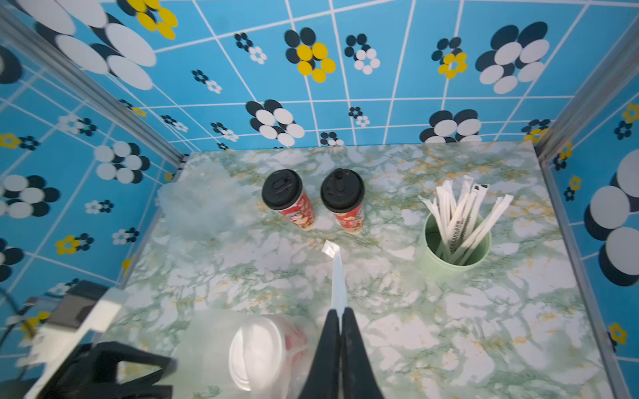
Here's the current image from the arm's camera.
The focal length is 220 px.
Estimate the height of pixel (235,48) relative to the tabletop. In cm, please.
Roughly 30.6 centimetres
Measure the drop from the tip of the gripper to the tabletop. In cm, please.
Roughly 43.3 centimetres
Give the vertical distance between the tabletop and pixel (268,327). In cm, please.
Roughly 16.3 centimetres
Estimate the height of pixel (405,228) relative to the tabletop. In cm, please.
Roughly 0.0 centimetres
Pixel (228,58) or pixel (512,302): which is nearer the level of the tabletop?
Pixel (512,302)
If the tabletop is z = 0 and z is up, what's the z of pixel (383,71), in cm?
Roughly 22.5 centimetres
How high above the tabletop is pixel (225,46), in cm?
Roughly 31.3 centimetres
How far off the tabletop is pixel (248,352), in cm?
Roughly 17.2 centimetres
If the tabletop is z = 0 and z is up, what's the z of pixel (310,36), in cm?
Roughly 30.9 centimetres
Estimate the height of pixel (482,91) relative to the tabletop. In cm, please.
Roughly 15.6 centimetres
